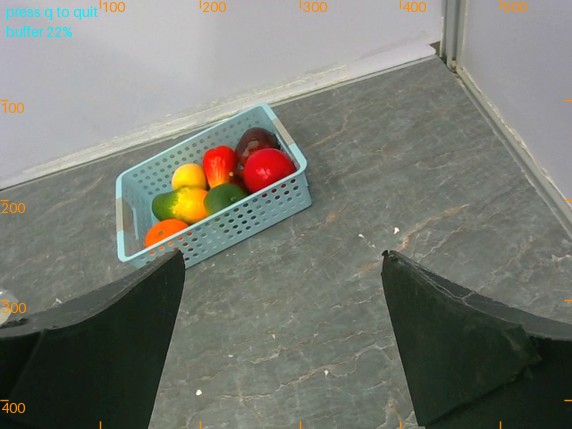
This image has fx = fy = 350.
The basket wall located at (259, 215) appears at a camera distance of 0.511 m.
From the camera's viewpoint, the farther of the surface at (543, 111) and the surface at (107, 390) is the surface at (543, 111).
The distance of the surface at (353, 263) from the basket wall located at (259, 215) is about 0.151 m.
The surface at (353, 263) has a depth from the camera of 0.463 m.
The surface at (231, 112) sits 0.775 m from the camera.
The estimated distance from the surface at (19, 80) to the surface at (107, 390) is 0.878 m.
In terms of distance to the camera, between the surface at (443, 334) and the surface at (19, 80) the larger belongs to the surface at (19, 80).
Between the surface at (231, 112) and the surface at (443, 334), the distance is 0.749 m.
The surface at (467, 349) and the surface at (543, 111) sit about 0.505 m from each other.
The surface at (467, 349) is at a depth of 0.080 m.
